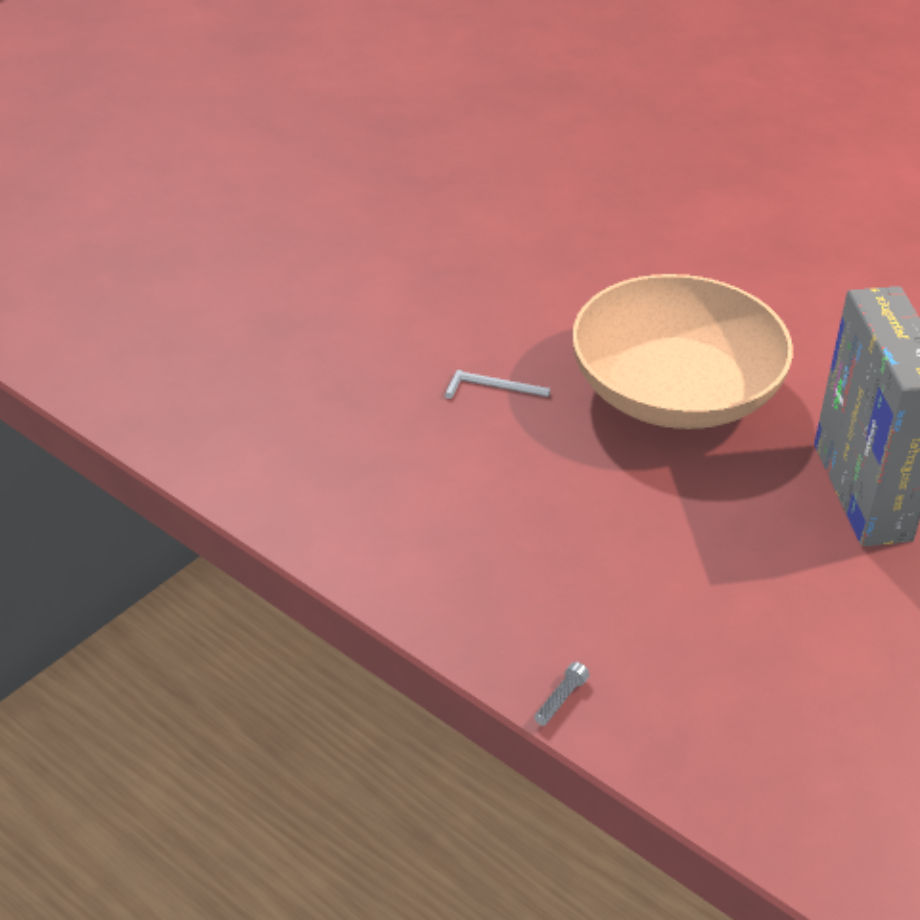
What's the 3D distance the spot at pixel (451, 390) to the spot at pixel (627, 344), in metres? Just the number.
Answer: 0.096
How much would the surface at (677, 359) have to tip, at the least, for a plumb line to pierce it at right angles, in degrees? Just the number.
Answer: 0
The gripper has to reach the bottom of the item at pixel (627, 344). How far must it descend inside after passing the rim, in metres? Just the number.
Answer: 0.026
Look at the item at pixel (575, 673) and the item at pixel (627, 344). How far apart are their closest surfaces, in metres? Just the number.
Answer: 0.140
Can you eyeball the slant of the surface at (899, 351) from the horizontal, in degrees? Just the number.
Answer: 0
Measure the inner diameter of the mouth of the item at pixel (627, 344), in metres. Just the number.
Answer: 0.105
